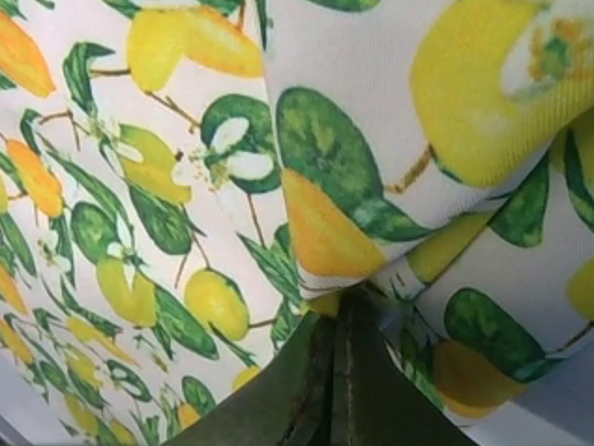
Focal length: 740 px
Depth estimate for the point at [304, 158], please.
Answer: 11.3 centimetres
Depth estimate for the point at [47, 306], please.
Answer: 26.6 centimetres
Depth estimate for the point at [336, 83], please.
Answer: 10.0 centimetres
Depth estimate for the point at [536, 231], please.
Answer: 10.8 centimetres
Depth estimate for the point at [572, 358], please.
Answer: 12.3 centimetres
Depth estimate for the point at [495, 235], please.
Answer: 11.3 centimetres
